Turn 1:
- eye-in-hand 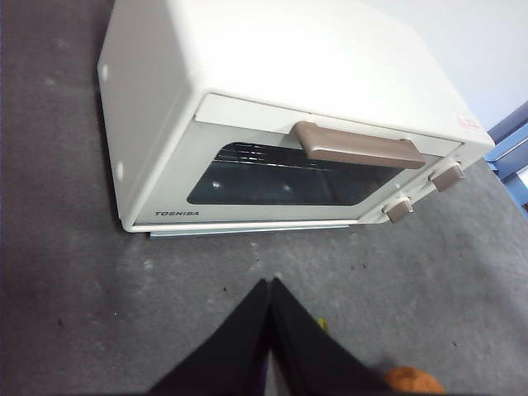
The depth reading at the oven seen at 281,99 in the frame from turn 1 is 24.0 cm.
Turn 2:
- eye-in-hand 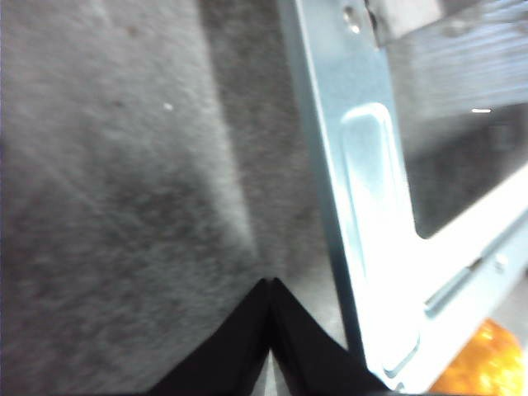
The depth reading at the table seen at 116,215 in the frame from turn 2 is 9.4 cm.
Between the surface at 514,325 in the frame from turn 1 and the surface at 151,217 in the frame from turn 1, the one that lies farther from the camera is the surface at 514,325 in the frame from turn 1.
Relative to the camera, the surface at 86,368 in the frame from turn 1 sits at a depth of 28.2 cm.
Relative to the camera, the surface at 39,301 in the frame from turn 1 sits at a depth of 29.0 cm.
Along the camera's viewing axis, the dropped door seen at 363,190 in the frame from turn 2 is 9.4 cm out.
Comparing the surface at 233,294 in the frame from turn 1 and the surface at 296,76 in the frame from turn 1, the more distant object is the surface at 233,294 in the frame from turn 1.
